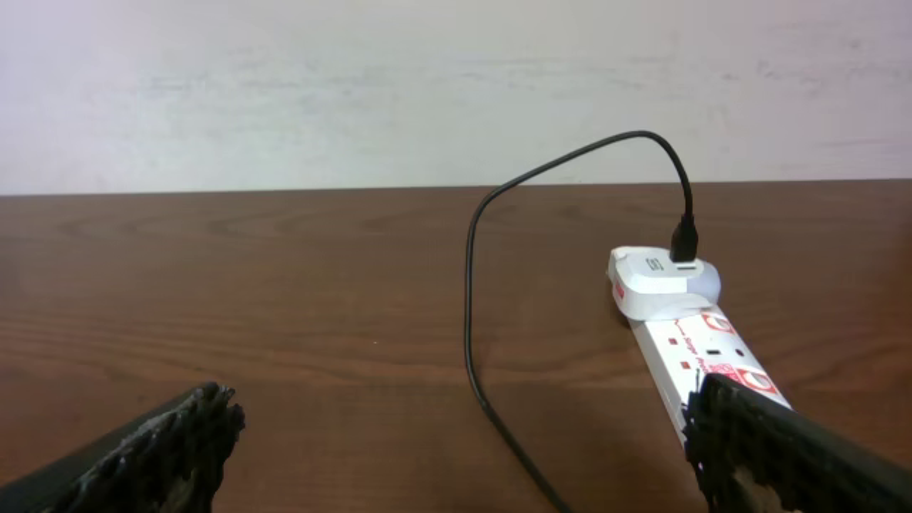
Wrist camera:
Lining my fingers up with the white adapter @ column 663, row 289 takes a sideways move of 14 cm to the right.
